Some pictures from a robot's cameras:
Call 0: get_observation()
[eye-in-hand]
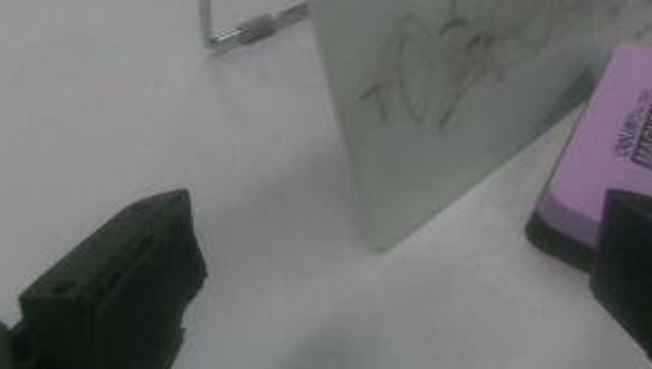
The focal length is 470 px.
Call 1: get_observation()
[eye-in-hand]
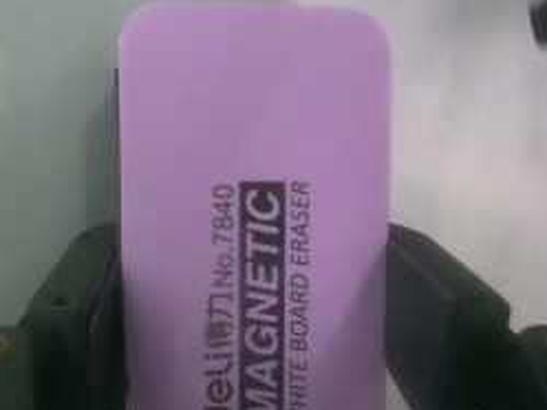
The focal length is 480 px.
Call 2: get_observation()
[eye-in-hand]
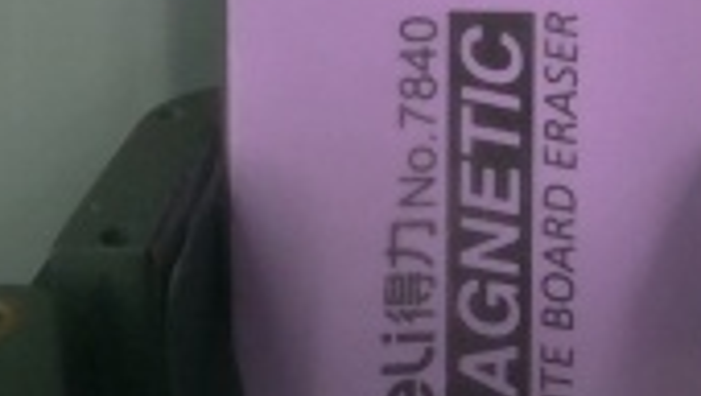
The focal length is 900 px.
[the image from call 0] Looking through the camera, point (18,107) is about 22 centimeters away.
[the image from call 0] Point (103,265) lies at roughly 7 centimeters from the camera.
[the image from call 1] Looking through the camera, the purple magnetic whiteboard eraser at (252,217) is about 8 centimeters away.
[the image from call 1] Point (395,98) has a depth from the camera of 25 centimeters.
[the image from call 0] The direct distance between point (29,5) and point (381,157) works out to 24 centimeters.
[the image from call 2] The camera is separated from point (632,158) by 8 centimeters.
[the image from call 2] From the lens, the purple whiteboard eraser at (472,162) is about 8 centimeters away.
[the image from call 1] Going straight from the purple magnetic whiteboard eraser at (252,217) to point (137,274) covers 2 centimeters.
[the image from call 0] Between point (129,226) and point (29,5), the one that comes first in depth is point (129,226).
